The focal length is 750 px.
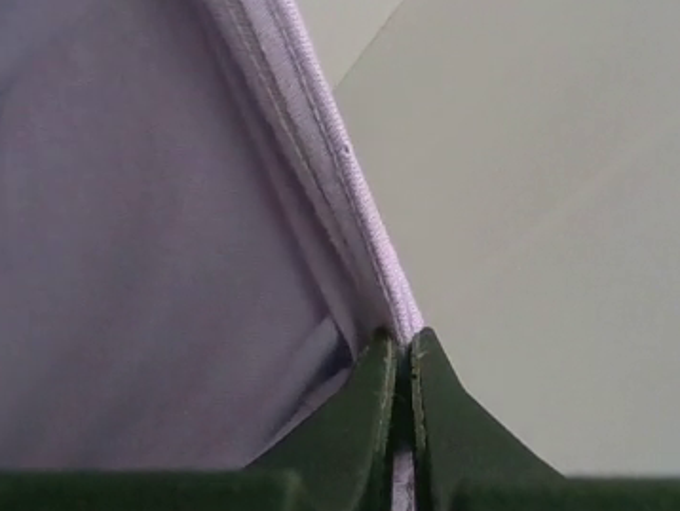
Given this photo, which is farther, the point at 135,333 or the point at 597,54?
the point at 597,54

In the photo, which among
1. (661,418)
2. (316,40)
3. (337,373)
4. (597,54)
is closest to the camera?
(337,373)

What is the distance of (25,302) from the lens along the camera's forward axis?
0.634ft

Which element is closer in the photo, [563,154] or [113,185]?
[113,185]

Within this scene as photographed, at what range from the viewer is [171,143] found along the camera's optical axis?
172 mm

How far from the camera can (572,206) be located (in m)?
0.75

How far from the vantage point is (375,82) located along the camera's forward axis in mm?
1029

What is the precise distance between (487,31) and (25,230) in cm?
76.5

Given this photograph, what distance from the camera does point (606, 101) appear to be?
725mm

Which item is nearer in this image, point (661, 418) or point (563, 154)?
point (661, 418)

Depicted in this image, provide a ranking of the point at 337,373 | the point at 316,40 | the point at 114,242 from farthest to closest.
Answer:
1. the point at 316,40
2. the point at 114,242
3. the point at 337,373

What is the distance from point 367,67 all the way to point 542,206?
37.7cm

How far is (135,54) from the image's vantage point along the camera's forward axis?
0.17 meters

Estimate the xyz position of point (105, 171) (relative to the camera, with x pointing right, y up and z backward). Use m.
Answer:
(-0.054, 0.020, -0.180)

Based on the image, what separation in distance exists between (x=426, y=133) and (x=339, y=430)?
2.855 feet

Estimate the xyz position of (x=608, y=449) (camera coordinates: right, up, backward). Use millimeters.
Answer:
(260, -188, -702)

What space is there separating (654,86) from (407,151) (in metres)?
0.35

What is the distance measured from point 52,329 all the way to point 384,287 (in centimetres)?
9.6

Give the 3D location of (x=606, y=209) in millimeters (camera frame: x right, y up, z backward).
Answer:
(265, 45, -719)

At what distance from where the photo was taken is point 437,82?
926mm

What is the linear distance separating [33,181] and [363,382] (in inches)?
4.41

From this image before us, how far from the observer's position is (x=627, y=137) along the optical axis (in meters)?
0.70

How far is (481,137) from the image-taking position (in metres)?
0.86
